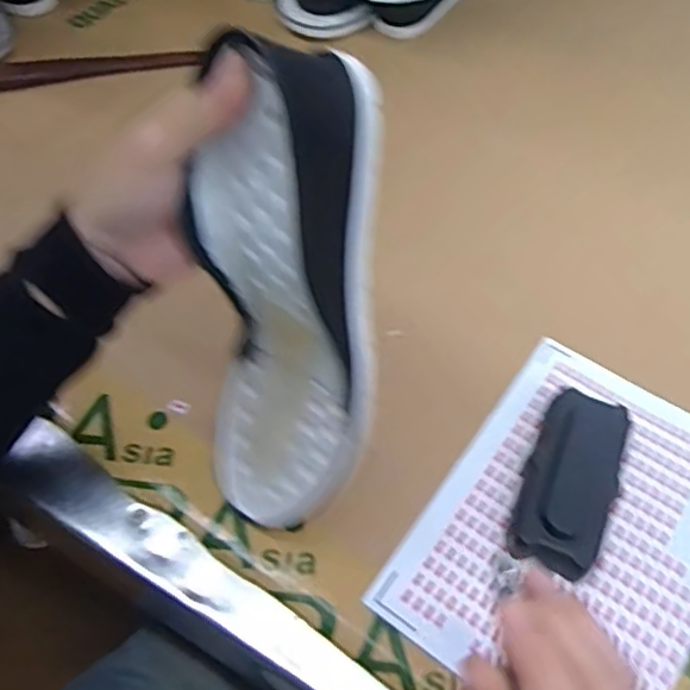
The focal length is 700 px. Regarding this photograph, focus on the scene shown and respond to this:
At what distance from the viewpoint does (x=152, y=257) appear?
1.063 feet

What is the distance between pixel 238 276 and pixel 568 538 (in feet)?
0.72

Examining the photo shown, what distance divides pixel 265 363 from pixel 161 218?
10.4cm

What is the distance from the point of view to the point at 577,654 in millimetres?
223

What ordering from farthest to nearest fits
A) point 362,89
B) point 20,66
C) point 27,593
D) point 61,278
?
point 27,593
point 20,66
point 61,278
point 362,89

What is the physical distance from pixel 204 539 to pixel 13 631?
897mm

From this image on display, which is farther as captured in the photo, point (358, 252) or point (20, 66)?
point (20, 66)

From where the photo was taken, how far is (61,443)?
434 millimetres

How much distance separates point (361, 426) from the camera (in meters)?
0.33

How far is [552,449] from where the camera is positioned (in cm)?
40.1

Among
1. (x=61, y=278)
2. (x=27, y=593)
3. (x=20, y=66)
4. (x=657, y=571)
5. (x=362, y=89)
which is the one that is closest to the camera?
(x=362, y=89)

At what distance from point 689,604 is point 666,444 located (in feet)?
0.31

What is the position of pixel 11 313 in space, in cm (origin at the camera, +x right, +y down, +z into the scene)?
(-16.2, -1.5, 33.8)

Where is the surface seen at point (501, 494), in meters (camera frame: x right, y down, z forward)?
(0.091, 0.087, 0.408)

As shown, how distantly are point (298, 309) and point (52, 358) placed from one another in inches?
5.18

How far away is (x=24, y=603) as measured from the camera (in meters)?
1.11

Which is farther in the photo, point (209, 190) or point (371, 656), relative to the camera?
point (371, 656)

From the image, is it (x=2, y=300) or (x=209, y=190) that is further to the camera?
(x=2, y=300)

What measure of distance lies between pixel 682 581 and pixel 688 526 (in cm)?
3.3

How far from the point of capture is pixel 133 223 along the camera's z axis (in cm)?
30.7

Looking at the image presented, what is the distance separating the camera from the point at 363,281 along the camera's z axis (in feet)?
1.01

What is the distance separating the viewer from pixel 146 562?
39.9cm

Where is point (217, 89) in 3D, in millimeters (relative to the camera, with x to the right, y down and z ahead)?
(-50, -99, 270)
